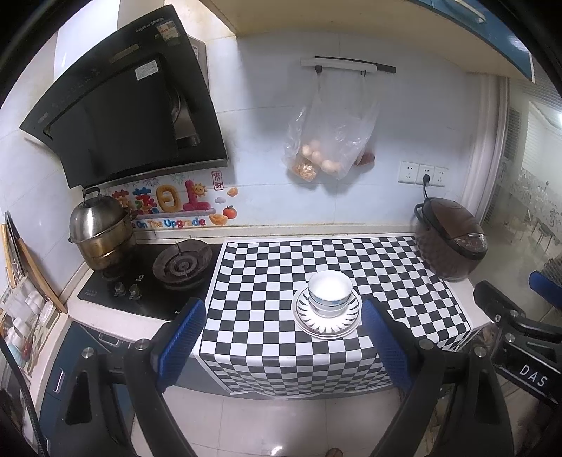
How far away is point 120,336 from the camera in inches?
22.81

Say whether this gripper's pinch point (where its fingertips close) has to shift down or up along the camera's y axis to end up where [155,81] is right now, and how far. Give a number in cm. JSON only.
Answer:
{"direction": "up", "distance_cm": 53.2}

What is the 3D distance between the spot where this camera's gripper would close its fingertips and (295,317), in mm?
587

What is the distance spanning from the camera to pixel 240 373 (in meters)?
0.616

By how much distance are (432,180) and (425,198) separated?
0.345 feet

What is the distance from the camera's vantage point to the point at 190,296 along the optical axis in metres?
0.757

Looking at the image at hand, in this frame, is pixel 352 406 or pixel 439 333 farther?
pixel 352 406

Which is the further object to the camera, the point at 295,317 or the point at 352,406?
the point at 352,406

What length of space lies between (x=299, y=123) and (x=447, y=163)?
80.4 centimetres

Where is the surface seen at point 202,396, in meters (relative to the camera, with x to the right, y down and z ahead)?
(-0.513, 1.030, 1.049)

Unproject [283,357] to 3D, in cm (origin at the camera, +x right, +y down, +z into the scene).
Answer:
(0.7, 35.5, 56.6)

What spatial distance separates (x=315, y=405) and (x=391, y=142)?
59.48 inches

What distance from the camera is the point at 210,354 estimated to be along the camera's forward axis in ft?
1.871

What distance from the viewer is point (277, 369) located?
0.575 meters

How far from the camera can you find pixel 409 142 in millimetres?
792

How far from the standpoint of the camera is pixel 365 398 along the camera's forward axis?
3.289 ft

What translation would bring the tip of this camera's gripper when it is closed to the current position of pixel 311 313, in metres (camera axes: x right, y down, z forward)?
(0.097, 0.204, 0.518)

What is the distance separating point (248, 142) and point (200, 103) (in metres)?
0.324

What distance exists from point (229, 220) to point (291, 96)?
0.685m

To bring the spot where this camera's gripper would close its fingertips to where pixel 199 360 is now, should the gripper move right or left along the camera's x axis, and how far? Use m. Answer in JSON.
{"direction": "left", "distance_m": 0.270}

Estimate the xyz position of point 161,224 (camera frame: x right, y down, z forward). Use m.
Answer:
(-0.715, -0.082, 1.131)

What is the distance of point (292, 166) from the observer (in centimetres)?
86.0

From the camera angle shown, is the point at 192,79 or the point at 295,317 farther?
the point at 295,317

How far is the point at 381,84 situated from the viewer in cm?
64.9

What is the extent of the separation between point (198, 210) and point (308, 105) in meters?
0.747
